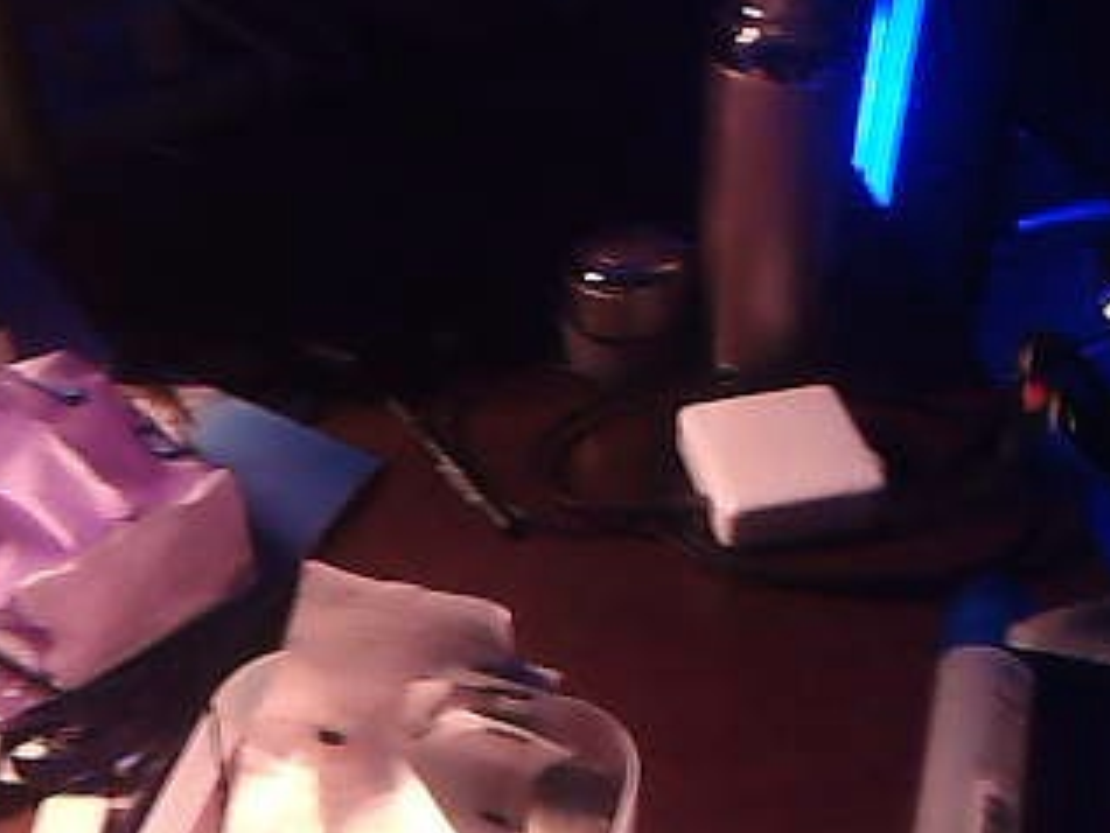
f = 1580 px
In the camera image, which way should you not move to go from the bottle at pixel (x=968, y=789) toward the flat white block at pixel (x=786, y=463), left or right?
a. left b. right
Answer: b.
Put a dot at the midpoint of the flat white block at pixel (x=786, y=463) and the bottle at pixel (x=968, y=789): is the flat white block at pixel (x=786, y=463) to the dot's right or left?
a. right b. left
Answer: b.
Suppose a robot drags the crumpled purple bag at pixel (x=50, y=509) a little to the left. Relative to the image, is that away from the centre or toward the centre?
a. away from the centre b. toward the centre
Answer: a.
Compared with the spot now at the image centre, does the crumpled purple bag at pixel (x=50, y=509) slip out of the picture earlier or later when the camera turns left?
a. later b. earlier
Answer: a.
